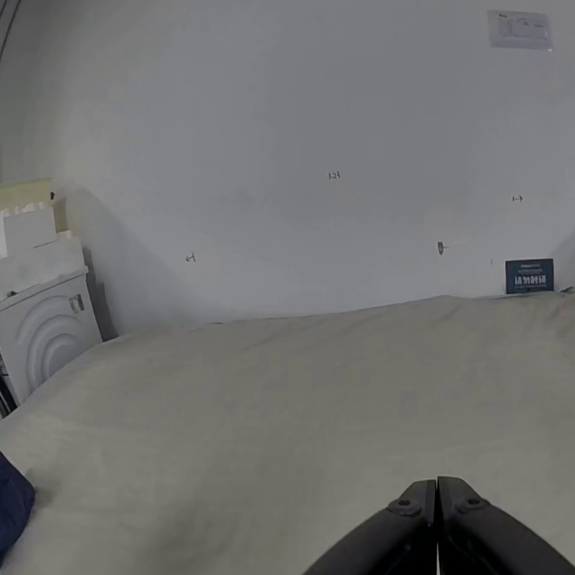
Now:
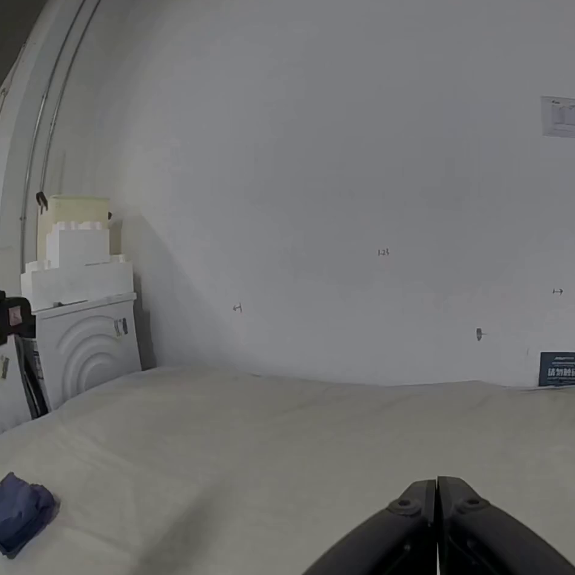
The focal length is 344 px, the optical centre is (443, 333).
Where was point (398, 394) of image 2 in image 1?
[364, 316]
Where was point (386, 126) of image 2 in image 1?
[327, 51]
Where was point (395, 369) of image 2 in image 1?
[358, 295]
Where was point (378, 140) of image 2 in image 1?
[319, 66]
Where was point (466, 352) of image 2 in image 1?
[429, 268]
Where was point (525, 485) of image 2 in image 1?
[506, 380]
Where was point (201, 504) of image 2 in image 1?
[171, 451]
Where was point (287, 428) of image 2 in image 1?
[253, 363]
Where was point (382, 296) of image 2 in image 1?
[337, 221]
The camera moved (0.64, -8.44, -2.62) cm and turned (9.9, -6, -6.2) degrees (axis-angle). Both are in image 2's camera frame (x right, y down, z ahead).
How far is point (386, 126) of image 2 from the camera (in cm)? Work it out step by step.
Match in image 1: (327, 51)
Lens distortion: too large to triangulate
Estimated depth ≈ 108.4 cm
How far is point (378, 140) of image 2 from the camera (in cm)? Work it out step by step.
Match in image 1: (319, 66)
Lens distortion: too large to triangulate
Estimated depth ≈ 109.6 cm
